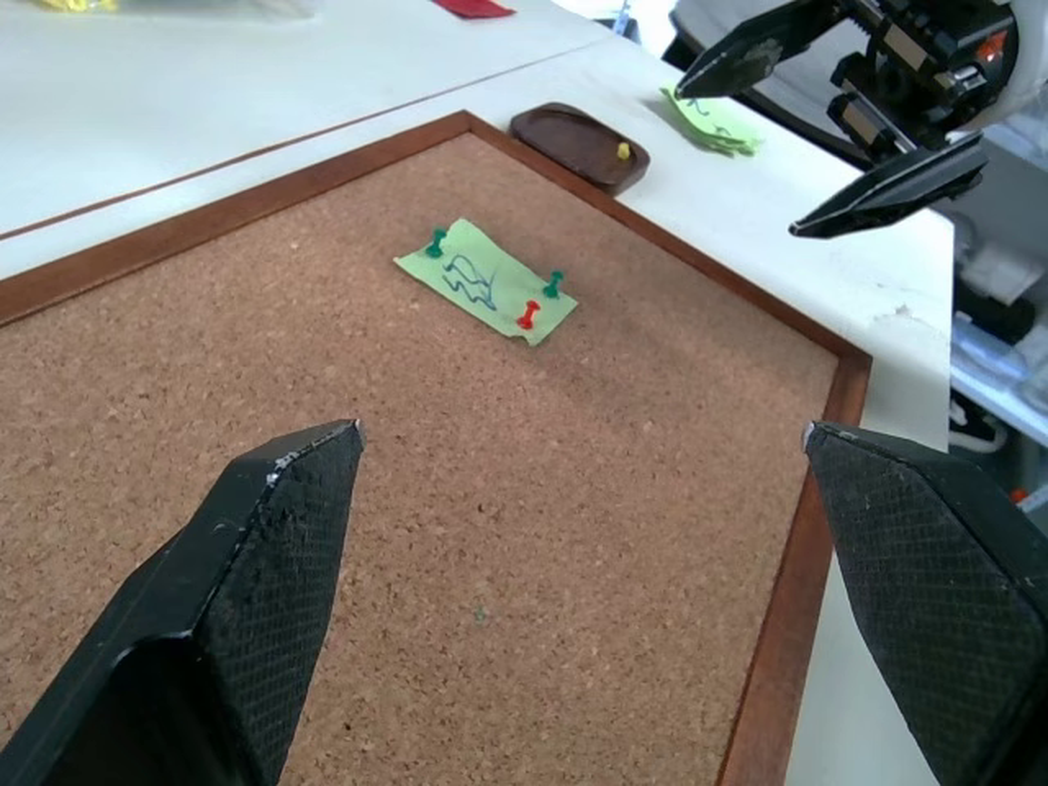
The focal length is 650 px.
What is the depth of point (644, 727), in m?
0.19
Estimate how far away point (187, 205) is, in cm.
29.4
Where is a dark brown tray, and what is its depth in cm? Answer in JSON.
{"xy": [578, 143], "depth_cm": 45.1}
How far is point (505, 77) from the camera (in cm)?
51.5
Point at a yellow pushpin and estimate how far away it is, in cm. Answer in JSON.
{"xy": [623, 151], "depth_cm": 45.5}
